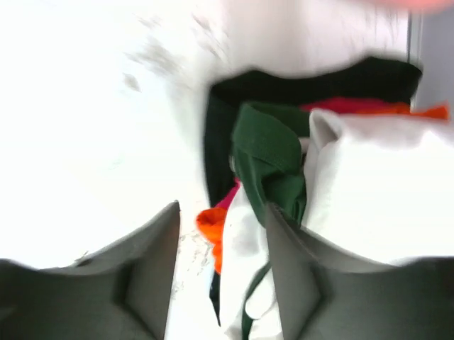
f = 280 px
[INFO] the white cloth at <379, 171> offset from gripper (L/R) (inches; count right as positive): 3
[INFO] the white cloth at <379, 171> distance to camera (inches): 6
